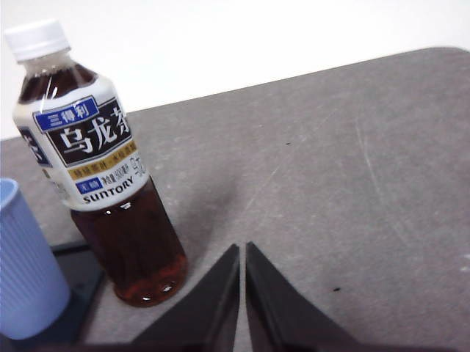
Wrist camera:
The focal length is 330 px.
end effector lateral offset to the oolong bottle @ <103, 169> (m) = 0.09 left
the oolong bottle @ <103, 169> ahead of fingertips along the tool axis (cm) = 9
